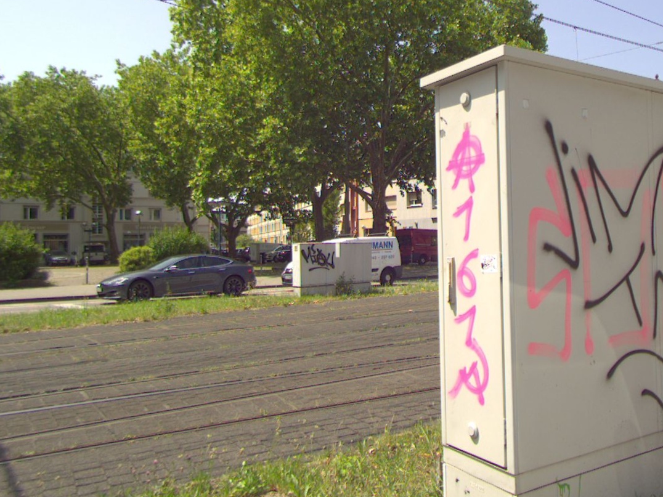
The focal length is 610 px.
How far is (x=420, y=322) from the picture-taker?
996 centimetres

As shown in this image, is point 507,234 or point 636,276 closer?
point 507,234

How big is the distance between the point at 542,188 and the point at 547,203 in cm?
7

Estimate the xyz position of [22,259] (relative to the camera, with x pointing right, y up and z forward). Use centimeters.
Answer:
(-1248, -39, 2657)

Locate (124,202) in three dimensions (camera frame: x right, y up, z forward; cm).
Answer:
(-2595, 564, 8059)

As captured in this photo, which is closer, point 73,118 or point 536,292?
point 536,292

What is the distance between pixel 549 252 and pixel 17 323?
1087cm

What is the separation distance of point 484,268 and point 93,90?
57309mm

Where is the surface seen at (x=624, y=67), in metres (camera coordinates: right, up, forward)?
(1.40, 0.84, 2.74)

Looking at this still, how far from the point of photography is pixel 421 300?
1334 cm

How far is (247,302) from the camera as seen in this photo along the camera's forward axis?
1376 centimetres

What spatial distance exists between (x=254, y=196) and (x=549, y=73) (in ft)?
191

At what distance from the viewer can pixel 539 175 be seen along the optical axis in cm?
254

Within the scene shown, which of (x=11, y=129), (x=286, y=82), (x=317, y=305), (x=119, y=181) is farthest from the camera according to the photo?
(x=119, y=181)

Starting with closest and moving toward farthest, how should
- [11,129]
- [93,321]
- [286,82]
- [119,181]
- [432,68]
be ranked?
[432,68], [93,321], [286,82], [11,129], [119,181]

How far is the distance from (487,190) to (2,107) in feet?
186

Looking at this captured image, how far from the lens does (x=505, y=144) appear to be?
2.44 m

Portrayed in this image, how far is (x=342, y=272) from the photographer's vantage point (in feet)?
54.8

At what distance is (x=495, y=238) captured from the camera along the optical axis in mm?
2470

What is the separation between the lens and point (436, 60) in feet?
8.71

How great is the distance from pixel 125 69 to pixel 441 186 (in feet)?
181

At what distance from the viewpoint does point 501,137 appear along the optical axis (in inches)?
96.0

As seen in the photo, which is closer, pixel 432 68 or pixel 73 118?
pixel 432 68
